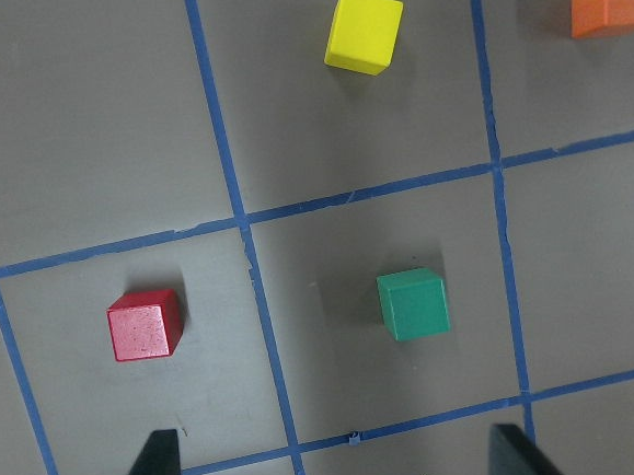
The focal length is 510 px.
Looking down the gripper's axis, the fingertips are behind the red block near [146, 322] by 27.4 cm.
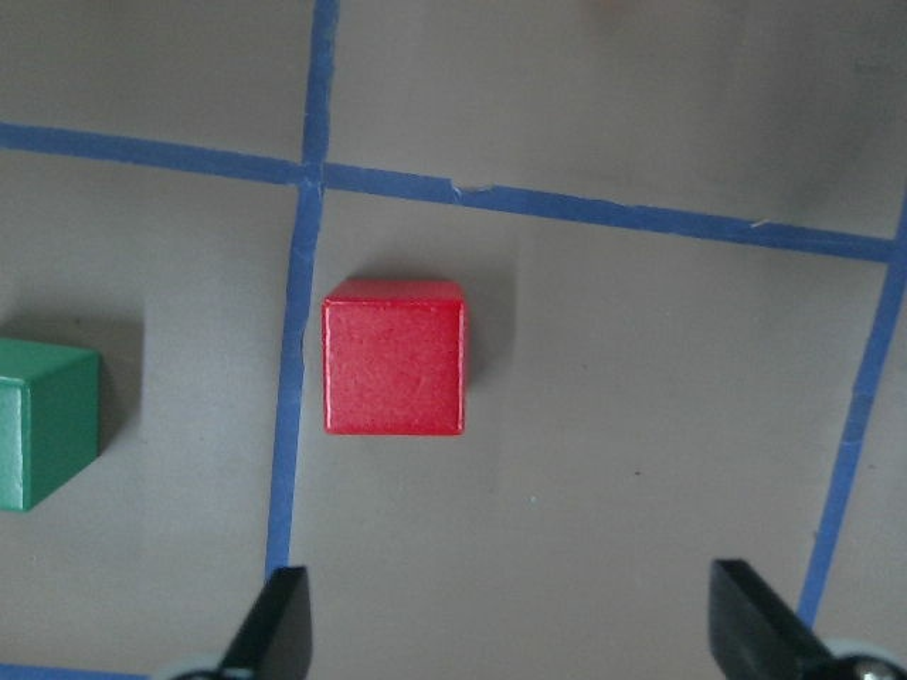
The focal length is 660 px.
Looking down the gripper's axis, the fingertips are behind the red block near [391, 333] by 7.2 cm.
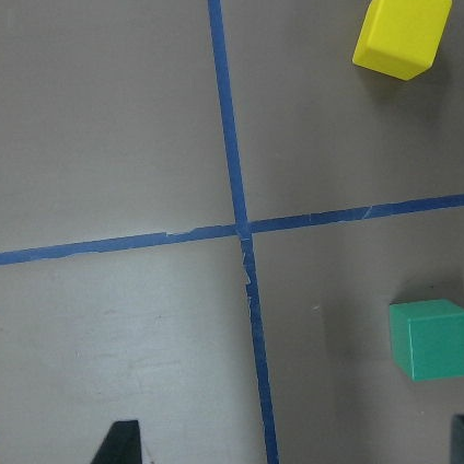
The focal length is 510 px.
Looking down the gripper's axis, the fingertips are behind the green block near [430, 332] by 22.5 cm.
